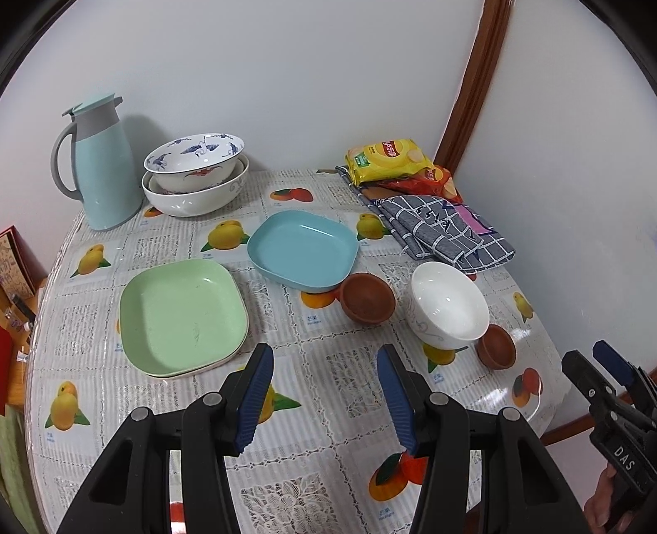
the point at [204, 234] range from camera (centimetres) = 35.7
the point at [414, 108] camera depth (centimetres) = 56.3
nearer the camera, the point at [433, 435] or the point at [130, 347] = point at [433, 435]
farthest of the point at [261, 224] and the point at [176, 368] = point at [261, 224]
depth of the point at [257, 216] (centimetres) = 40.9
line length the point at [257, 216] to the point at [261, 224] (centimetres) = 6.0
